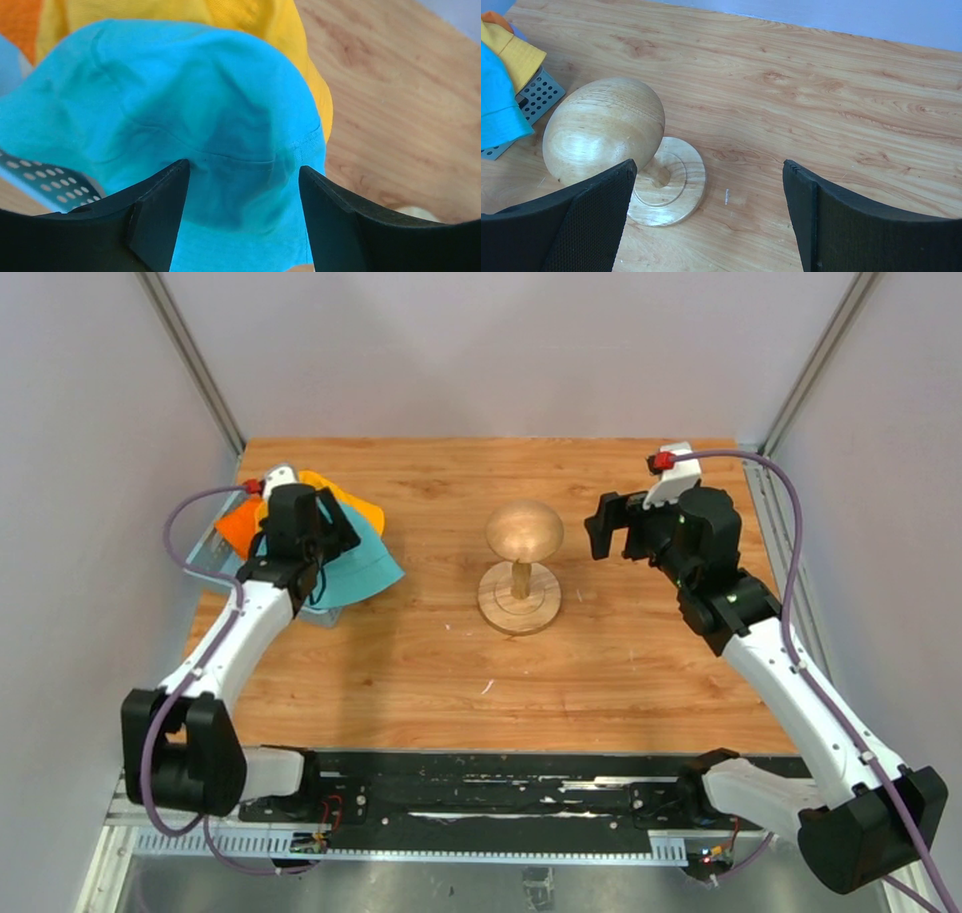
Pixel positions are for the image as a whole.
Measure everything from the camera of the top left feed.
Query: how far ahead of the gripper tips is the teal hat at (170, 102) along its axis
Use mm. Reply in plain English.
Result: The along-axis distance from the fingertips to the teal hat at (170, 102) works out to 22 millimetres.
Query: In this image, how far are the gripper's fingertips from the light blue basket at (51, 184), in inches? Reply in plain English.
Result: The distance separating the light blue basket at (51, 184) from the fingertips is 6.9 inches.
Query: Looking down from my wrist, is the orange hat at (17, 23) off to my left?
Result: yep
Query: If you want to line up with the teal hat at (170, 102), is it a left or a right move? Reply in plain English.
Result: From the hand's current position, the teal hat at (170, 102) is to the left.
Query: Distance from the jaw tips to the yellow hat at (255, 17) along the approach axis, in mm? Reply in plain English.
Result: Along the tool axis, the yellow hat at (255, 17) sits beyond the tool tip by 78 millimetres.
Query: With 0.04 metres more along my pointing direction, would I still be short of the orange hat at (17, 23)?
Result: yep
